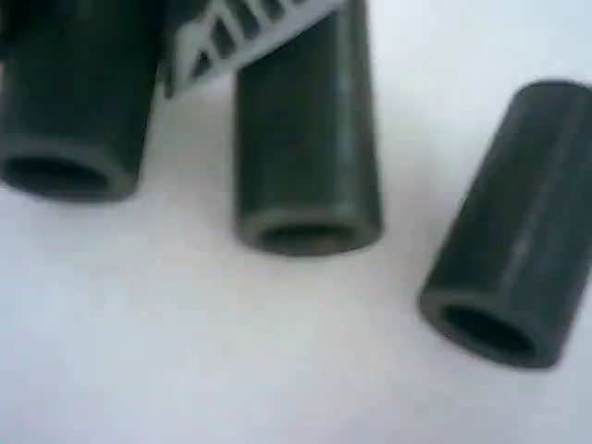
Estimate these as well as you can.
Looking through the camera, the surface at (43, 124) is about 4 inches away.
